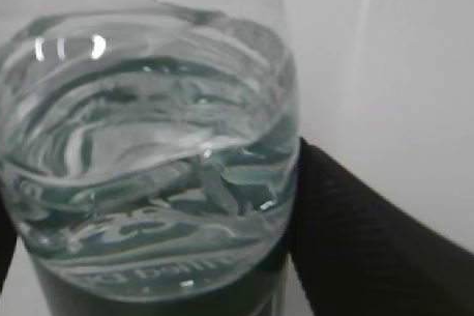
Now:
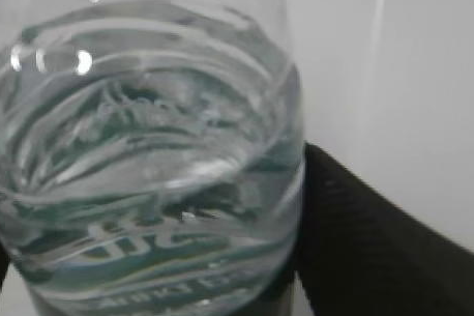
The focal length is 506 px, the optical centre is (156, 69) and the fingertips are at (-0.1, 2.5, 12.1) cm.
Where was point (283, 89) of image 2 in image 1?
[281, 76]
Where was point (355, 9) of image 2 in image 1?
out of view
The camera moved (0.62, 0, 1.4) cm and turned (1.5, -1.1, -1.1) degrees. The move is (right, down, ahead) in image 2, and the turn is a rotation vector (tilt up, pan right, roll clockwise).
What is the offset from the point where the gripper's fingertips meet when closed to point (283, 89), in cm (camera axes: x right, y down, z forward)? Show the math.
Match in image 1: (281, 76)
Lens distortion: small
Corrected for the turn = (281, 76) rotated by (-1.5, 1.1, 1.1) degrees = (291, 92)
Parallax in x = 291 − 283 = 8 px, too small to triangulate
Depth ≈ 25.2 cm
Right of the camera = (x − centre x) × depth / focal length = (283 − 156) × 25.2 / 506 = 6.3 cm
Down from the camera = (y − centre y) × depth / focal length = (89 − 69) × 25.2 / 506 = 1.0 cm
From the fingertips = (right, down, depth) − fingertips = (6.3, 1.0, 25.2) − (-0.1, 2.5, 12.1) = (6.4, -1.5, 13.1) cm
If I closed now, would that point be between the fingertips? no
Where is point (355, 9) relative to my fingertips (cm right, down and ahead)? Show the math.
Match in image 1: out of view, so can't triangulate
Depth ≈ 30.7 cm
Right of the camera = (x − centre x) × depth / focal length = (355 − 156) × 30.7 / 506 = 12.1 cm
Down from the camera = (y − centre y) × depth / focal length = (9 − 69) × 30.7 / 506 = -3.6 cm
From the fingertips = (right, down, depth) − fingertips = (12.1, -3.6, 30.7) − (-0.1, 2.5, 12.1) = (12.2, -6.1, 18.6) cm
If I closed now, would that point be between the fingertips? no
